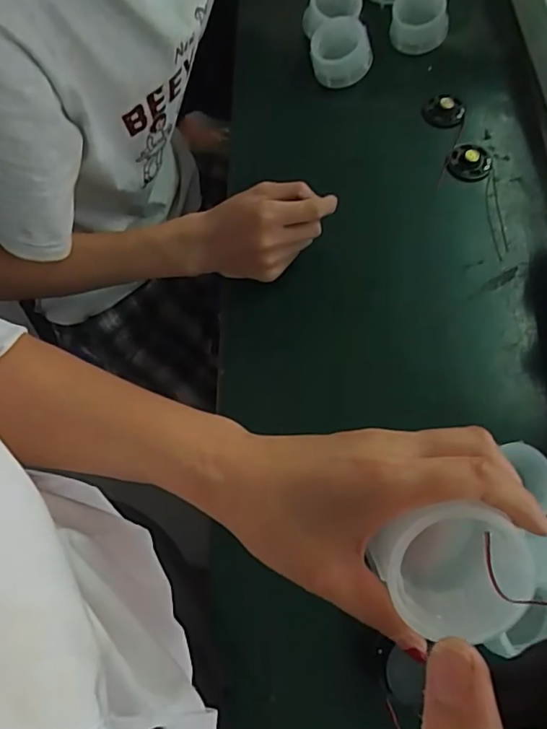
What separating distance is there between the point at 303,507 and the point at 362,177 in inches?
18.21

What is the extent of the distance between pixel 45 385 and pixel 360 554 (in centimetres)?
17.2

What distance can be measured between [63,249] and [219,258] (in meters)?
0.138

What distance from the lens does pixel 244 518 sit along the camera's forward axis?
0.785 ft

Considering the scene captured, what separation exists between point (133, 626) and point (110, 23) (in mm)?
438

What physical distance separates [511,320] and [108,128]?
16.47 inches

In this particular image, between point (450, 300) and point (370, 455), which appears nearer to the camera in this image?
point (370, 455)

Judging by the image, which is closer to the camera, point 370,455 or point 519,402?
point 370,455

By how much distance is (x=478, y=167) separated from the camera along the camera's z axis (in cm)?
59.4

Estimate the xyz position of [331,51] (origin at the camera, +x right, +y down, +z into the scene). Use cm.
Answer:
(6.6, -35.8, 62.6)

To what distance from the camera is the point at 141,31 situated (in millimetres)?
456

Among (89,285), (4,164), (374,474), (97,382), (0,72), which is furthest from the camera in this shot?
(89,285)

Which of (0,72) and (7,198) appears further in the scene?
(7,198)

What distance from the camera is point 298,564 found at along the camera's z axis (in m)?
0.232

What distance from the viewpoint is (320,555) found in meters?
0.229

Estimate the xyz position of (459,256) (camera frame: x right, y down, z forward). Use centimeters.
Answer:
(18.7, -10.8, 55.0)

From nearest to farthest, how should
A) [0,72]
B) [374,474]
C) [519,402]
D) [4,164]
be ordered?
[374,474] → [0,72] → [4,164] → [519,402]

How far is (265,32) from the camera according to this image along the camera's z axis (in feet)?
2.726

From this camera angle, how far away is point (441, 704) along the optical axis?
14.0cm

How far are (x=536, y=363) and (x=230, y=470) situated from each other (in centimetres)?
50.7

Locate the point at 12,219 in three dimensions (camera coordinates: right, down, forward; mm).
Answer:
(-213, -119, 447)

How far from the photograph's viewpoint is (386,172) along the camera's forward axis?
59.8 centimetres

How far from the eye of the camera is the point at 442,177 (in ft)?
1.944
